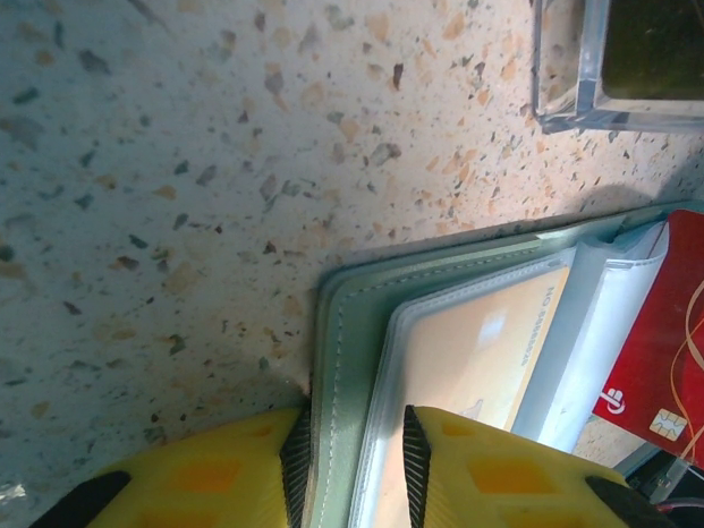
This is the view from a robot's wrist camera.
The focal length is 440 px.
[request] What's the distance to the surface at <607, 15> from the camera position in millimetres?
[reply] 73 millimetres
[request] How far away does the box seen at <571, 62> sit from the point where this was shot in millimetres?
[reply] 87 millimetres
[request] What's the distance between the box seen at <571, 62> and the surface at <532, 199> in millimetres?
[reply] 29 millimetres
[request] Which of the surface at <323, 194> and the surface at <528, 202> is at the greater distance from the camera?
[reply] the surface at <528, 202>
